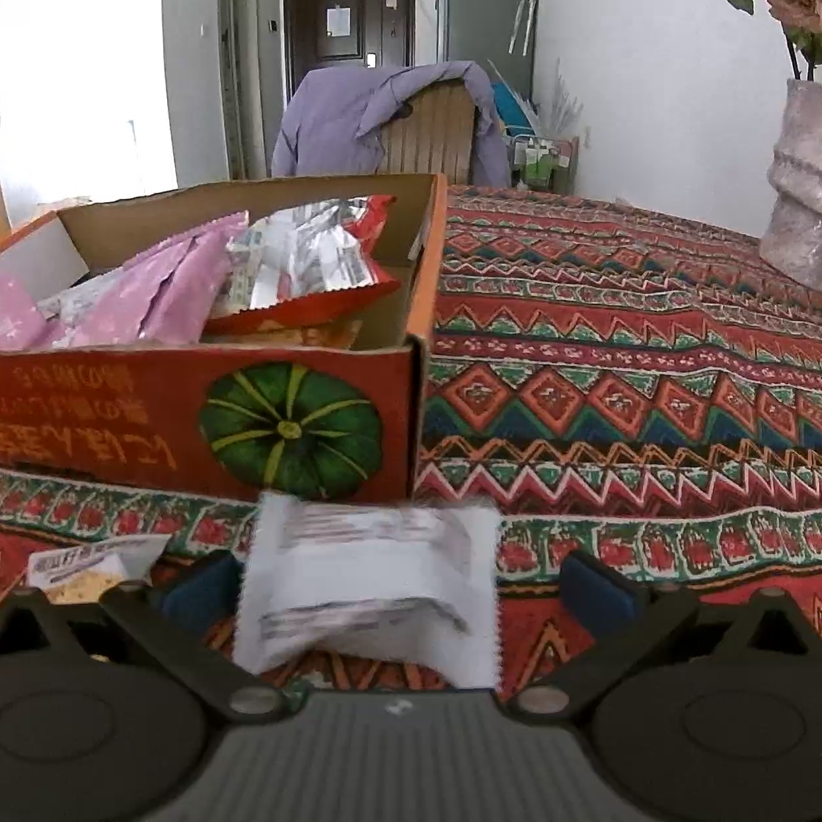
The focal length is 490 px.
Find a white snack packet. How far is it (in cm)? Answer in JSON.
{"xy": [368, 581], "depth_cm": 11.7}
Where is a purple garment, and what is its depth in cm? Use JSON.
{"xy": [335, 116], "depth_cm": 93.1}
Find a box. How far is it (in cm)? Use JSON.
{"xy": [221, 420], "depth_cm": 14.4}
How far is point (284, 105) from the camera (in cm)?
362.1
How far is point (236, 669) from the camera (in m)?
0.063
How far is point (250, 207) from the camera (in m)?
0.311
